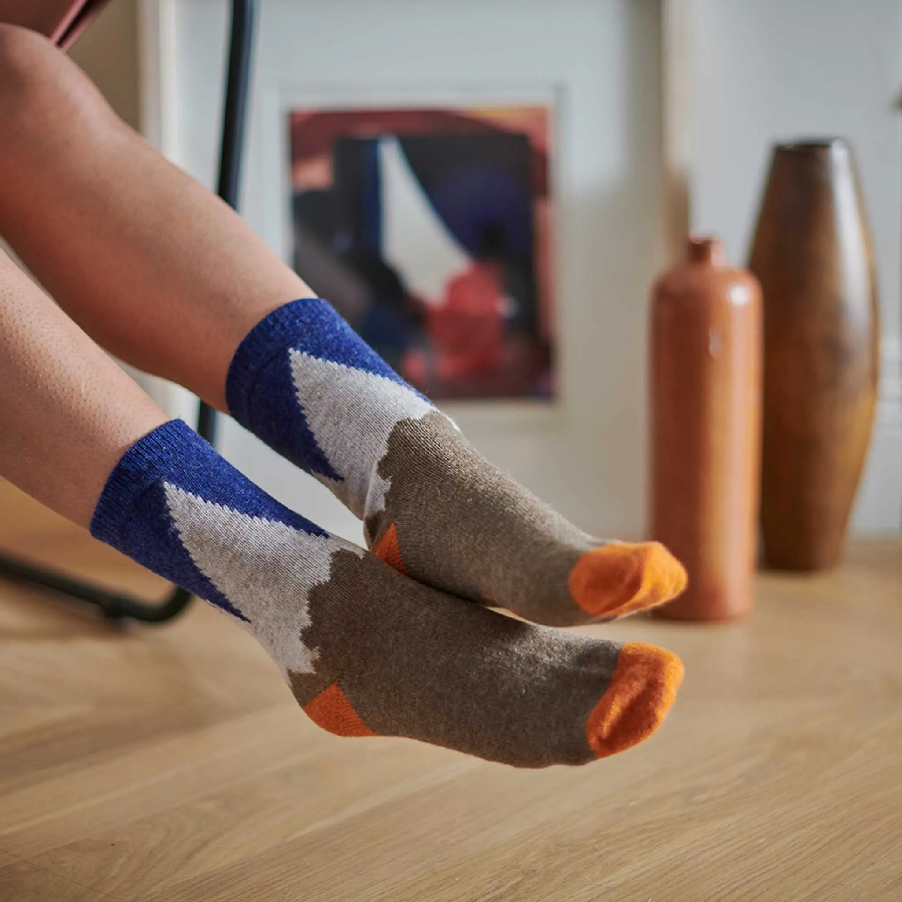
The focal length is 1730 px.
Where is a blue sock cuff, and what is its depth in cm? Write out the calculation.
Position in the image: (276, 382)
Endpoints: (267, 444), (323, 301)
Span in pixels = sqrt((323 - 267)^2 + (444 - 301)^2) = 154 px
Physical span: about 8.9 cm
Depth = focal length * physical span / span in pixels = 1730 * 8.9 / 154 = 100.0 cm
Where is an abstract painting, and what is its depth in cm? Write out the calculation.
Position in the image: (432, 240)
Endpoints: (348, 110), (535, 397)
Span in pixels = sqrt((535 - 348)^2 + (397 - 110)^2) = 343 px
Physical span: about 36.9 cm
Depth = focal length * physical span / span in pixels = 1730 * 36.9 / 343 = 186.1 cm
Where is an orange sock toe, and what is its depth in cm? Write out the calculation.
Position in the image: (634, 698)
Endpoints: (596, 757), (666, 649)
Span in pixels = sqrt((666 - 596)^2 + (757 - 649)^2) = 129 px
Physical span: about 6.4 cm
Depth = focal length * physical span / span in pixels = 1730 * 6.4 / 129 = 85.8 cm
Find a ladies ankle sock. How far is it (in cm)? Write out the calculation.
Position in the image: (375, 623)
Endpoints: (105, 493), (637, 741)
Span in pixels = sqrt((637 - 105)^2 + (741 - 493)^2) = 587 px
Physical span: about 31.0 cm
Depth = focal length * physical span / span in pixels = 1730 * 31.0 / 587 = 91.4 cm
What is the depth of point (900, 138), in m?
1.832
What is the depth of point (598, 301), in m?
1.895
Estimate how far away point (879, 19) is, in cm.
181.6
